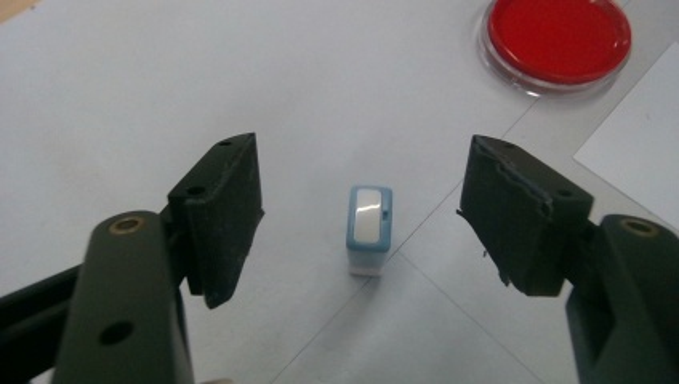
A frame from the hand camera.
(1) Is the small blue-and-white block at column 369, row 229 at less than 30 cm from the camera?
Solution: yep
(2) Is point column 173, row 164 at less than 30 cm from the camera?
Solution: yep
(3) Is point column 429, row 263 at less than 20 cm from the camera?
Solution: yep
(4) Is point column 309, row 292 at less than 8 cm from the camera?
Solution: nope
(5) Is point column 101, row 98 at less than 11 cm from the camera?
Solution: nope
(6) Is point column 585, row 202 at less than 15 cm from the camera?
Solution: yep
